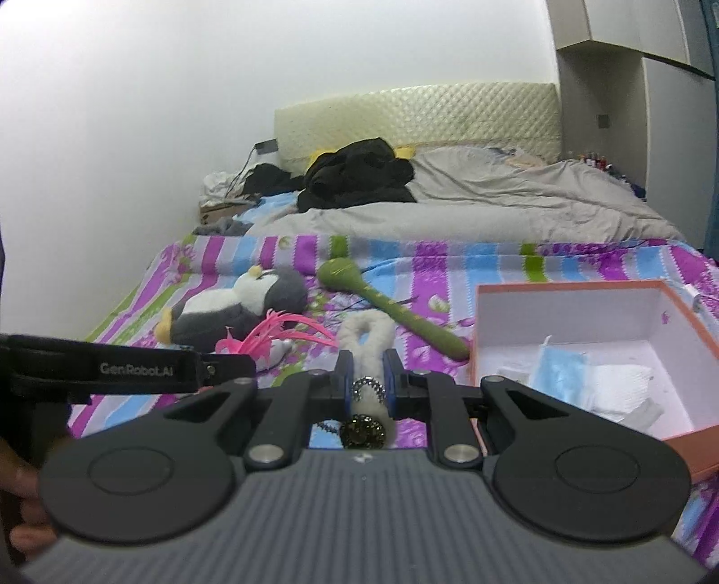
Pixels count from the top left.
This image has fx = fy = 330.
Camera distance of the spot at <172, 33>? Use inches. Just the number.
53.0
I want to know how far the spot at <181, 388> is from the camera. Use inches. Just the number.
4.7
Is the spot at <441, 468> farther from the camera than the spot at <129, 123>? Yes or no?
No
between the spot at <123, 259> and the spot at <193, 361> which is further from camera
spot at <123, 259>
how far between the spot at <441, 468> and the spot at <305, 76>
Use inches. Just the number.
91.3
Distance, the spot at <129, 123> to the spot at <123, 259>? Use inches. Just the number.
26.6
So how far away from us is the spot at <305, 76> in this picture? Use inches. Just the number.
74.3
